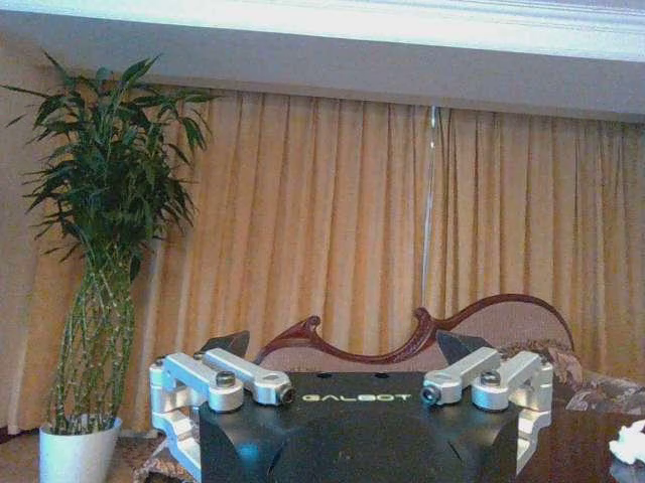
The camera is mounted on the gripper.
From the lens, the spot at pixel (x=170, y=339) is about 2.49 metres away.
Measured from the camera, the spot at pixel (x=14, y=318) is 2.36 metres away.
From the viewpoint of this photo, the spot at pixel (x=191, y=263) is 2.55 metres away.
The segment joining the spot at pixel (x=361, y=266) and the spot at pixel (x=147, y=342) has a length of 1.43 metres.
